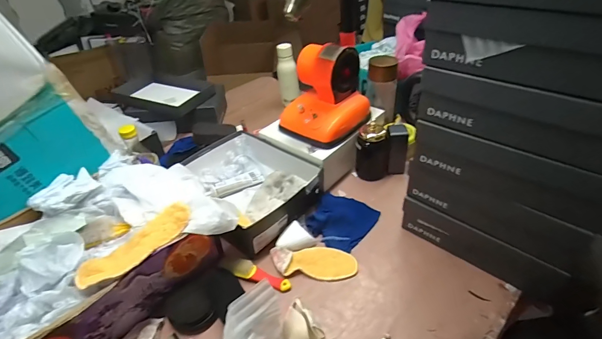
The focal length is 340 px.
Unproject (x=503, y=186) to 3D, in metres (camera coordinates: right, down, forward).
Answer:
(0.327, 0.027, 0.548)

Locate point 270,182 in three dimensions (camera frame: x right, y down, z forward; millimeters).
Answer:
(-74, 31, 839)

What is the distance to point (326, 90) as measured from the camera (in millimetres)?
839

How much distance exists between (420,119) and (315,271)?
0.358m

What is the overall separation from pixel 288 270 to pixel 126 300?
297mm

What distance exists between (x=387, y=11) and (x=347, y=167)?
65.1 centimetres

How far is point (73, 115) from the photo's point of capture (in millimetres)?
704

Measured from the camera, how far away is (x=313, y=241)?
2.458 ft

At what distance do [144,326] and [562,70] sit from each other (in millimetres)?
789

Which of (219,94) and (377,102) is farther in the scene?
(219,94)

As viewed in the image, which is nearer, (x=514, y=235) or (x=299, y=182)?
(x=514, y=235)

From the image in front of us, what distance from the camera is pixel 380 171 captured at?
0.918 metres

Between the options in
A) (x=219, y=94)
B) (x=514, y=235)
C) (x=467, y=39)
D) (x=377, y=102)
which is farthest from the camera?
(x=219, y=94)

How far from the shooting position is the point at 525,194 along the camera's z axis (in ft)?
1.737

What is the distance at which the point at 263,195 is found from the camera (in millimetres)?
829

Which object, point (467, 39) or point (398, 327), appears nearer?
point (467, 39)

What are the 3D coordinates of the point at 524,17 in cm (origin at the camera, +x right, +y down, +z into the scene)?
(29.3, -19.9, 44.6)

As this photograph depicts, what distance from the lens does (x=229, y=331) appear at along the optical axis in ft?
1.660

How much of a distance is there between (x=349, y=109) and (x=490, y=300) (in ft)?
1.721

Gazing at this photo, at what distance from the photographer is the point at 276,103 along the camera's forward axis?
135.2cm

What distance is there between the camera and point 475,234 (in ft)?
2.114

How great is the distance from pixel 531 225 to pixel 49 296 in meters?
0.766

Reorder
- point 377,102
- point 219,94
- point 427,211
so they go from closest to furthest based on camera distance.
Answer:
point 427,211, point 377,102, point 219,94
